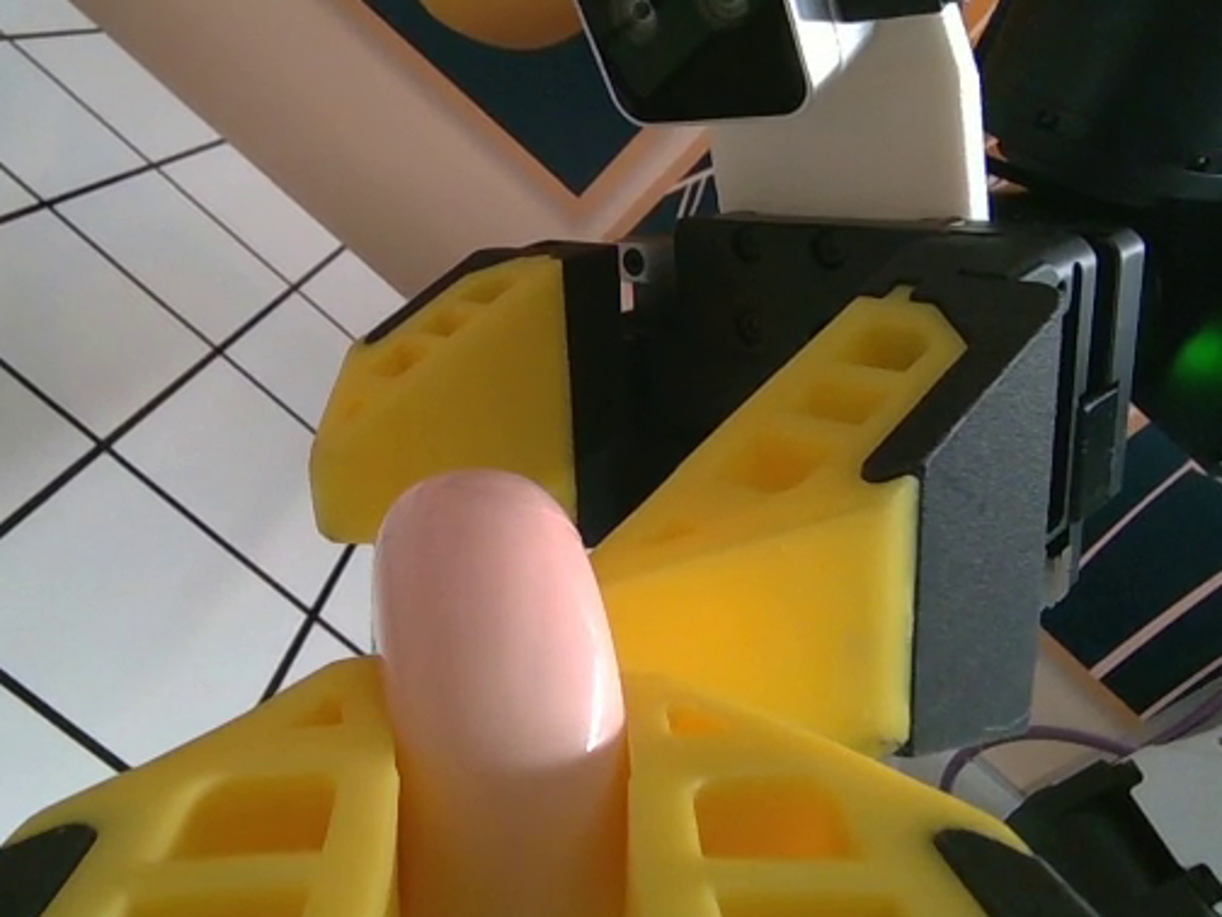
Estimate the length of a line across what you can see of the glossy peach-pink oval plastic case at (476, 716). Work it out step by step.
Real size ~ 1.8 cm
Edge pixels: (394, 725), (621, 701)
Size in the image = sqrt((621 - 394)**2 + (725 - 701)**2) = 228 px
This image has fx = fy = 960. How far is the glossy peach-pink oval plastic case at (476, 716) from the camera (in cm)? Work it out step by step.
Depth = focal length * real size / size in the image = 960 * 1.8 / 228 = 7.6 cm
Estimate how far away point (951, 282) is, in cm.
12.7
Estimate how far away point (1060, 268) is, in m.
0.127
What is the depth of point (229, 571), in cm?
35.0
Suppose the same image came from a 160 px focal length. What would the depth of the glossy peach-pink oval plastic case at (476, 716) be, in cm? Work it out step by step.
Depth = focal length * real size / size in the image = 160 * 1.8 / 228 = 1.3 cm
